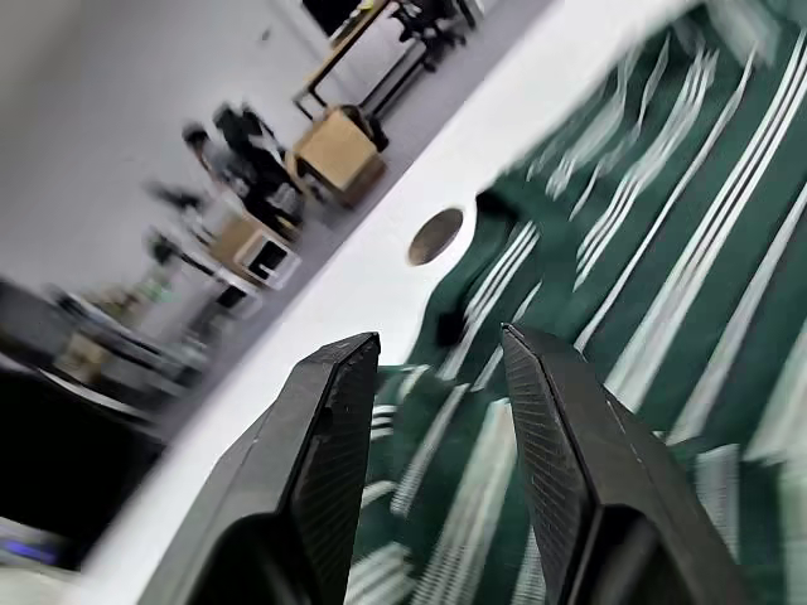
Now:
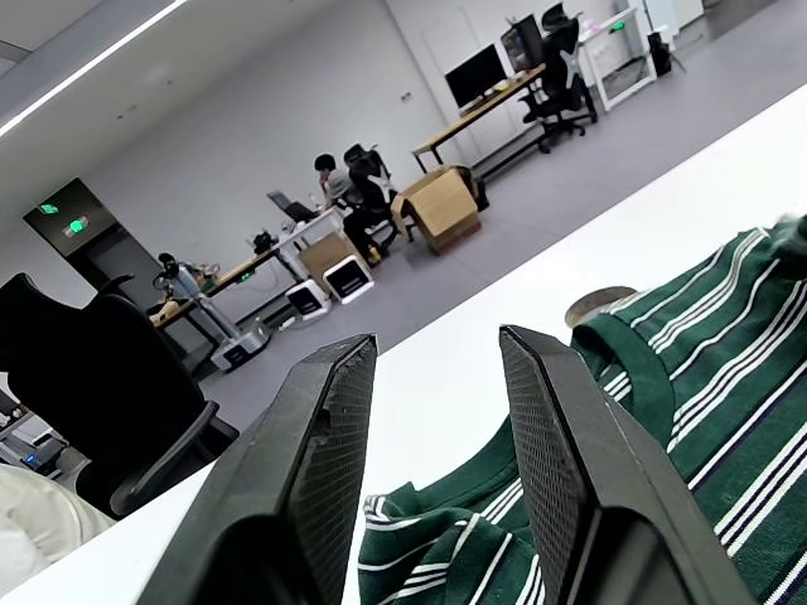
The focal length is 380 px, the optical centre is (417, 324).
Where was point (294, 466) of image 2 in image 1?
on the gripper
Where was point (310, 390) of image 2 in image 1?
on the gripper
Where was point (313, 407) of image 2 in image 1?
on the gripper
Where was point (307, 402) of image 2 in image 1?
on the gripper
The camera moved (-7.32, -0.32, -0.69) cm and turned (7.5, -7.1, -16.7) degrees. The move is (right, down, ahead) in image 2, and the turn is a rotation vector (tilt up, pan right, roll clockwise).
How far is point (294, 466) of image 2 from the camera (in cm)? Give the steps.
In image 1: it moves with the camera, so can't triangulate
Depth by eye ≈ 5.7 cm
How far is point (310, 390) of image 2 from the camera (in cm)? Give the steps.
In image 1: it moves with the camera, so can't triangulate
Depth by eye ≈ 6.9 cm
